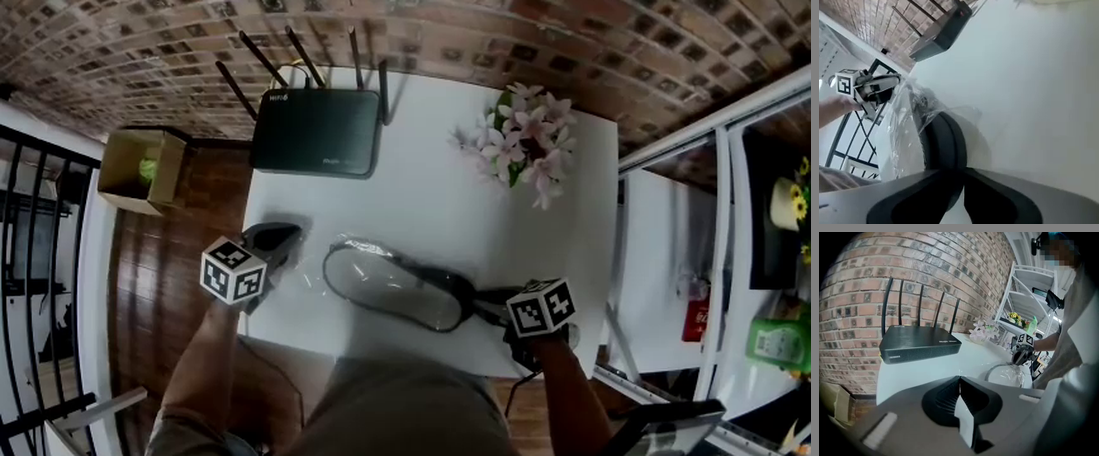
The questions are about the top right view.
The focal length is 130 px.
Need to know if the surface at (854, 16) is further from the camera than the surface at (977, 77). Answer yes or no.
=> Yes.
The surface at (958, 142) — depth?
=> 0.143 metres.
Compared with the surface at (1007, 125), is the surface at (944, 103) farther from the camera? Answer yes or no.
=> Yes.
